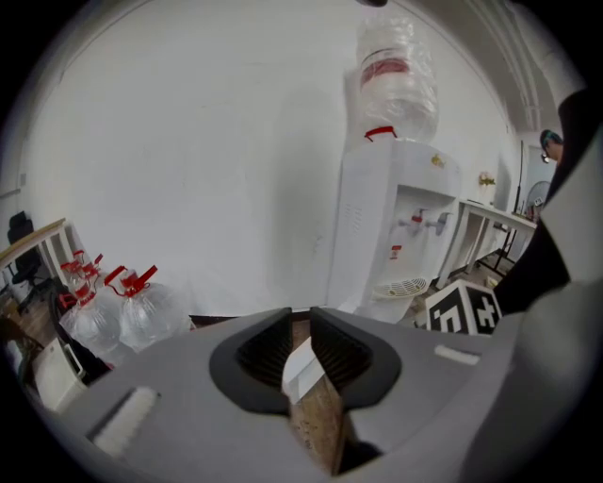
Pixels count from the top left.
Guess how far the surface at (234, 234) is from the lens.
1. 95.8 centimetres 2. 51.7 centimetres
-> 2. 51.7 centimetres
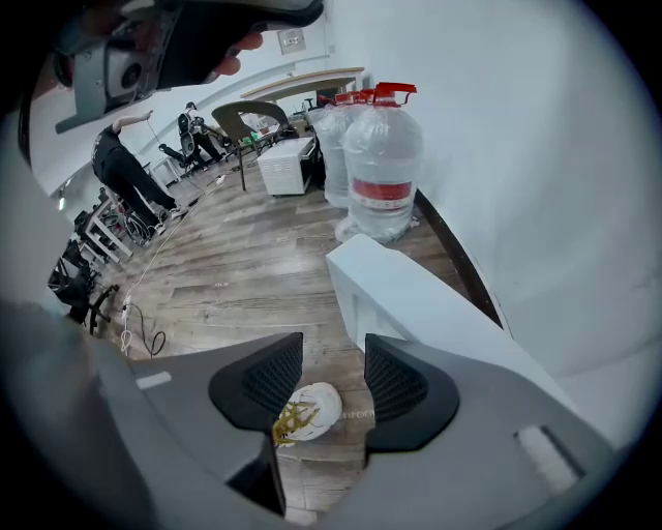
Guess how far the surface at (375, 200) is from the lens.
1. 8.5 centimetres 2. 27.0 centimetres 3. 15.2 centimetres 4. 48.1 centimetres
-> 4. 48.1 centimetres
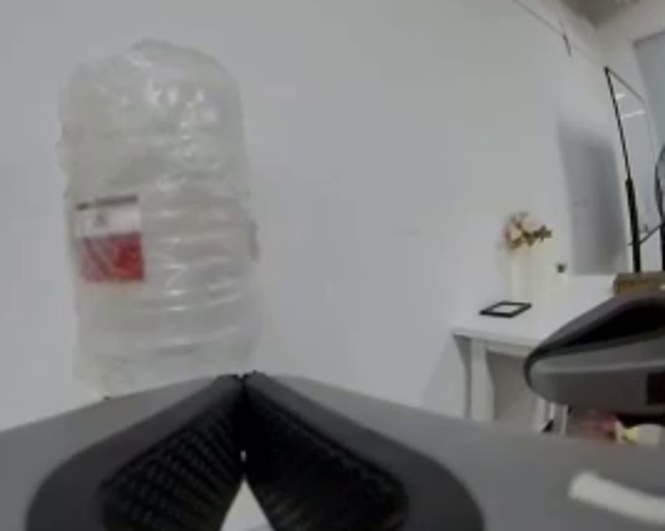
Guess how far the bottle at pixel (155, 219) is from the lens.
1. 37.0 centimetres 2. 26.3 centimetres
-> 1. 37.0 centimetres
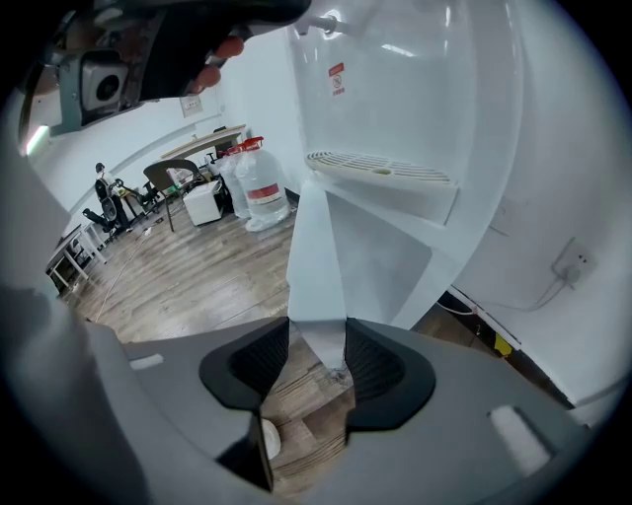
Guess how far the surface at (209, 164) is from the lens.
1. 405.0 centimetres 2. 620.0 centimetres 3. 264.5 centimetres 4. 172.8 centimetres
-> 3. 264.5 centimetres
